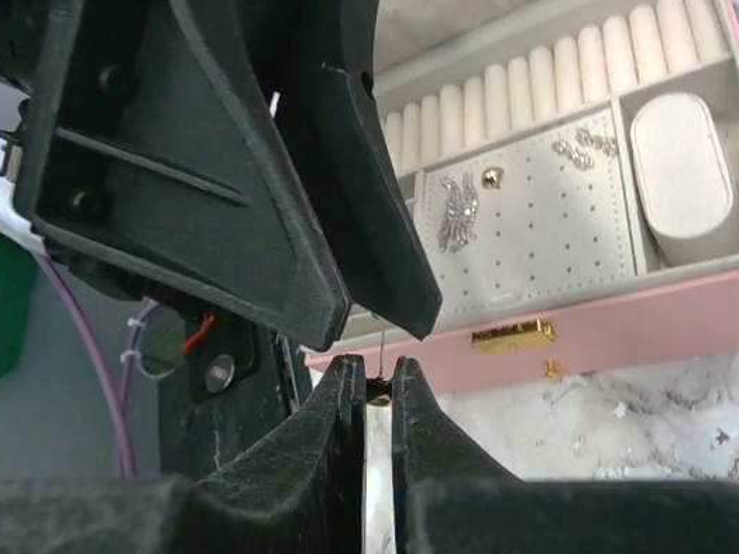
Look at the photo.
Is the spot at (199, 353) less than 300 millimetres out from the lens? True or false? false
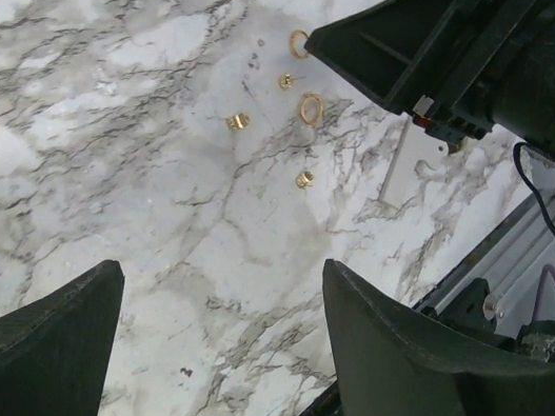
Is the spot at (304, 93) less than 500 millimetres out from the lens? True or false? true
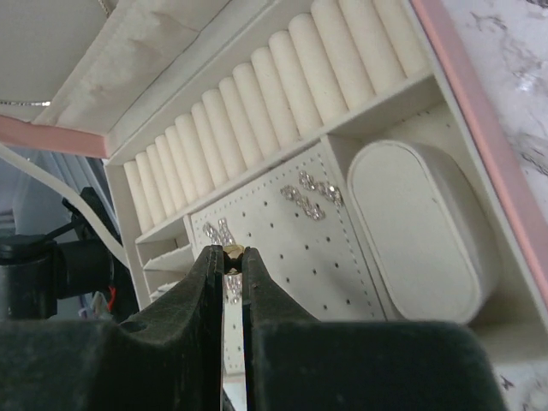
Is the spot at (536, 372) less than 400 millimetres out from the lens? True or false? true
